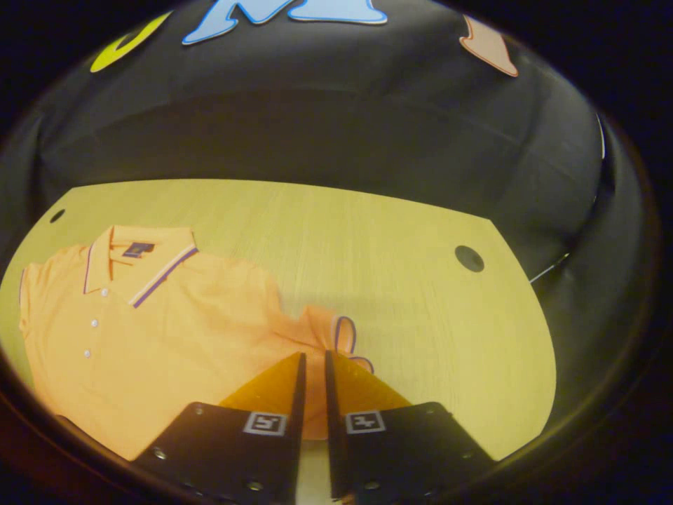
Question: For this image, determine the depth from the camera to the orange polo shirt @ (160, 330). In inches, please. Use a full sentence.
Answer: In camera coordinates, the orange polo shirt @ (160, 330) has a depth of 5.8 in.

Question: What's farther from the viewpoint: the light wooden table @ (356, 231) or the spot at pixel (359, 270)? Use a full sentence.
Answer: Of the light wooden table @ (356, 231) and the spot at pixel (359, 270), the camera is farther from the light wooden table @ (356, 231).

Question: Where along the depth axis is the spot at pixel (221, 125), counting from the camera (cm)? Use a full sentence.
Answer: The spot at pixel (221, 125) appears at a camera distance of 28.4 cm.

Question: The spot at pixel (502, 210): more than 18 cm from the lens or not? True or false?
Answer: True

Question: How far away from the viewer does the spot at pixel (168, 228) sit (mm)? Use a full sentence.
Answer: The z-distance from the camera to the spot at pixel (168, 228) is 245 mm.

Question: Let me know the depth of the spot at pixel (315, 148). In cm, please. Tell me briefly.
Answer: The spot at pixel (315, 148) sits 33.3 cm from the camera.

